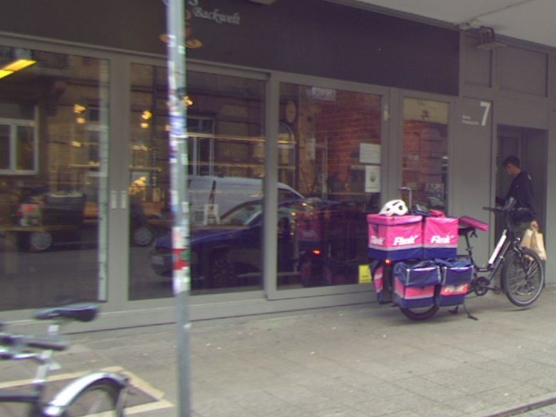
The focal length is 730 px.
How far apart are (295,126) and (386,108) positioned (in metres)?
4.12

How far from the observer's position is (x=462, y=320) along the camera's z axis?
7655mm

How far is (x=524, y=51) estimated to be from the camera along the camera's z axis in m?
9.67

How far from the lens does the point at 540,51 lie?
985 cm

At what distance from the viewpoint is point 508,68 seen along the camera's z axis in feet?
31.2

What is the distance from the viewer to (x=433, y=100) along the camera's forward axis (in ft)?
29.1

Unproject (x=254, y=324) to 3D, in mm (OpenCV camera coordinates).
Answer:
(-207, 1111, 7492)

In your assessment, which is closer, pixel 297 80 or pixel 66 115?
pixel 297 80

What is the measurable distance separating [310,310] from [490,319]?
1965mm

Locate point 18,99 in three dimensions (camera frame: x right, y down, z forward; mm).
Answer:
(-5201, -2159, 16551)

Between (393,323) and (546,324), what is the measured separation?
167 centimetres

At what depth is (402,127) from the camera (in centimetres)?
854

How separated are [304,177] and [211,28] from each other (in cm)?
521

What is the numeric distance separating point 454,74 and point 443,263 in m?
2.62

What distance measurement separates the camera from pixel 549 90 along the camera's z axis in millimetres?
9857

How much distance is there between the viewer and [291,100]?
12.3 m

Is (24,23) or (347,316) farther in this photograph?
(347,316)

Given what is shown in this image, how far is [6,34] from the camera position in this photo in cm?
654

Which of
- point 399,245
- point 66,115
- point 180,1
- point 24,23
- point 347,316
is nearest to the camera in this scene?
point 180,1

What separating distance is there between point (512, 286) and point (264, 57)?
147 inches

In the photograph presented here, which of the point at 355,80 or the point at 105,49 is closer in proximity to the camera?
the point at 105,49

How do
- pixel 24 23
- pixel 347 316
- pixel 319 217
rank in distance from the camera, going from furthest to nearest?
pixel 319 217
pixel 347 316
pixel 24 23

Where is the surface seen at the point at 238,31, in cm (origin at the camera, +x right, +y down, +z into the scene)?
(-36, -168, 747)
